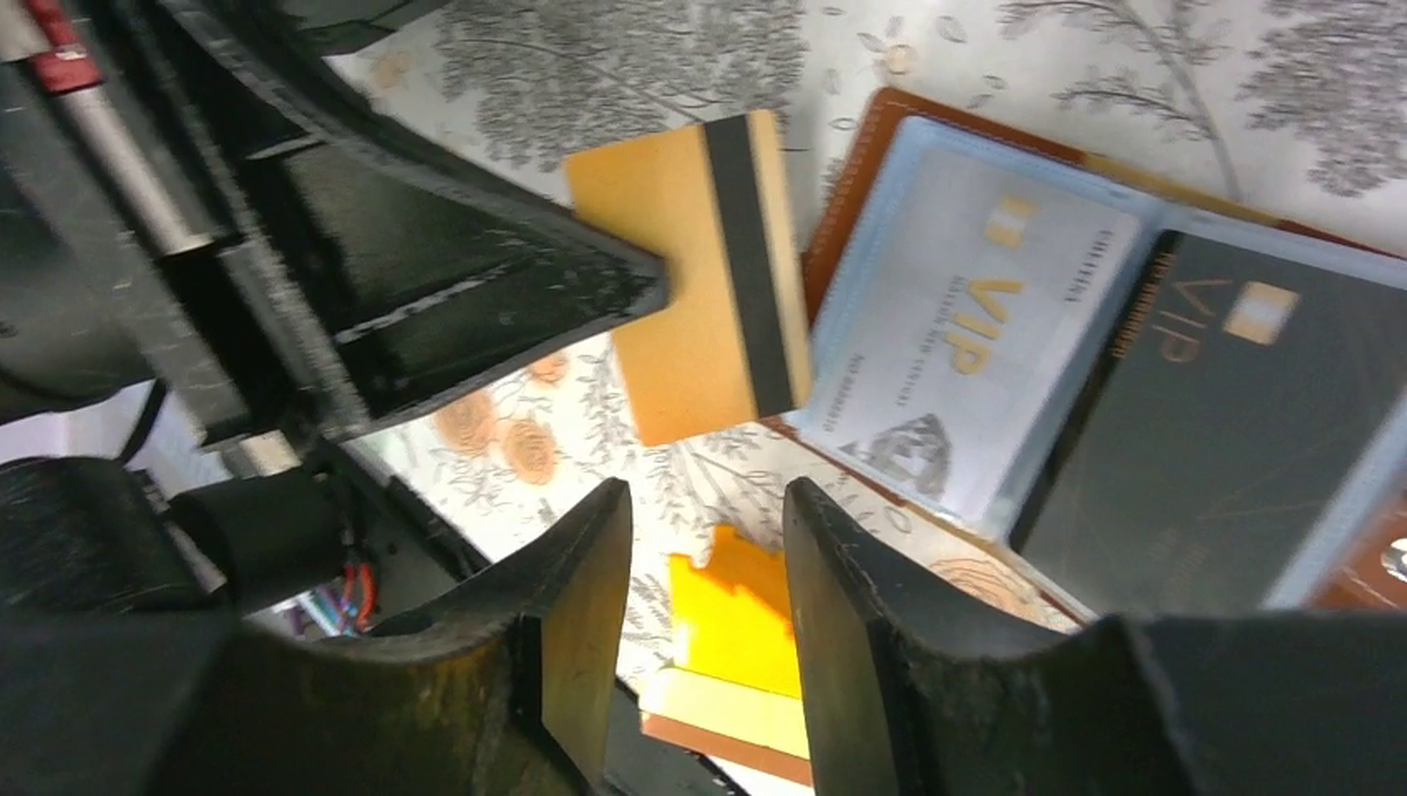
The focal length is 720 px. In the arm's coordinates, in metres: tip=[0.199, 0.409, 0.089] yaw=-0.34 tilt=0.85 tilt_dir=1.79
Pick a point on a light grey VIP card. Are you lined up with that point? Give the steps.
Light grey VIP card: at (1004, 249)
Going straight down, the gripper lands at: (837, 429)
Gap right in the image ≈ 0.044 m
Gap up in the image ≈ 0.050 m
Image right, in the arm's axes = (cos(yaw), sin(yaw)) = (cos(-0.34), sin(-0.34)) = (0.943, -0.333)
Image up, in the arm's axes = (-sin(yaw), cos(yaw)) = (0.333, 0.943)
Move = gap right × image right + gap up × image up = 0.044 × (0.943, -0.333) + 0.050 × (0.333, 0.943) = (0.058, 0.032) m
Target = tip + move = (0.199, 0.409) + (0.058, 0.032) = (0.257, 0.441) m
Distance to move = √(0.058² + 0.032²) = 0.066 m
Lined up (within 0.02 m)? 0.066 ≥ 0.02, so no
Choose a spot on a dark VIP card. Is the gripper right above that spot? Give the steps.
Dark VIP card: at (1243, 393)
Going straight down, the gripper lands at: (837, 429)
Gap right in the image ≈ 0.095 m
Gap up in the image ≈ 0.021 m
Image right, in the arm's axes = (cos(yaw), sin(yaw)) = (cos(-0.34), sin(-0.34)) = (0.943, -0.333)
Image up, in the arm's axes = (-sin(yaw), cos(yaw)) = (0.333, 0.943)
Move = gap right × image right + gap up × image up = 0.095 × (0.943, -0.333) + 0.021 × (0.333, 0.943) = (0.097, -0.012) m
Target = tip + move = (0.199, 0.409) + (0.097, -0.012) = (0.296, 0.397) m
Distance to move = √(0.097² + (-0.012)²) = 0.098 m
Lined up (within 0.02 m)? 0.098 ≥ 0.02, so no
